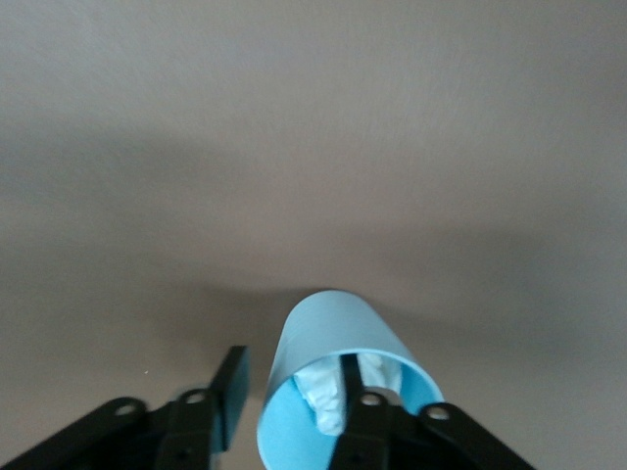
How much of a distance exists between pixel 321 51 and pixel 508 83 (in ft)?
0.320

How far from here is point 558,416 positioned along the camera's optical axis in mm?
251

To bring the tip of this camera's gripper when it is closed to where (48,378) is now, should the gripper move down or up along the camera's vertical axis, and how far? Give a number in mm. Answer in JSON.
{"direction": "down", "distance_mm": 20}

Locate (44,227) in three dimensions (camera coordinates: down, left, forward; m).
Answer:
(-0.006, 0.145, 0.200)

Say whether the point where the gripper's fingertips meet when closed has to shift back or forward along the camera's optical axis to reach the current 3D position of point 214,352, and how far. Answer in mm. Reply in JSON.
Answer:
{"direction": "forward", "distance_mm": 60}

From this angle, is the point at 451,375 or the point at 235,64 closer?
the point at 235,64

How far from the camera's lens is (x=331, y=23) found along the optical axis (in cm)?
18.3

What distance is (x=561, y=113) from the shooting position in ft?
0.654

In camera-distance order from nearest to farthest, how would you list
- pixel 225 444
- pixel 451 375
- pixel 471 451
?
pixel 471 451 → pixel 225 444 → pixel 451 375

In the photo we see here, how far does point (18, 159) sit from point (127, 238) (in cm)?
6.5

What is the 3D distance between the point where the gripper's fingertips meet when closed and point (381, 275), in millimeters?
82

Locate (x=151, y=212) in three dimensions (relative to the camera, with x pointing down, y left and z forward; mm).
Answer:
(-14, 88, 201)

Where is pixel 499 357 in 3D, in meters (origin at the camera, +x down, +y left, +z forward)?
(0.074, -0.114, 0.236)

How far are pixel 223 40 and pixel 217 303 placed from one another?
0.451 feet

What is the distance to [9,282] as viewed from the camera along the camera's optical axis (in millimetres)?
207

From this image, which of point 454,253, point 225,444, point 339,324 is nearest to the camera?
point 225,444

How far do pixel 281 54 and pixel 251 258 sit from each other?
0.106 m

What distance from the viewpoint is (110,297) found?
21.2 centimetres

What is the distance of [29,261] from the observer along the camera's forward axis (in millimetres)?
205

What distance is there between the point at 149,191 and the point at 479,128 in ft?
0.580

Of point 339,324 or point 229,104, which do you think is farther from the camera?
point 229,104

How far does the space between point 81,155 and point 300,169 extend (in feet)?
0.366

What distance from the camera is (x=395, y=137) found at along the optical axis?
7.79 inches

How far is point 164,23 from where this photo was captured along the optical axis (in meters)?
0.179

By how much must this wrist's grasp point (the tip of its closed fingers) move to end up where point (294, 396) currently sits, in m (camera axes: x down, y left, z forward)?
(0.015, 0.001, 0.022)

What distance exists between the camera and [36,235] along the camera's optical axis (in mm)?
201
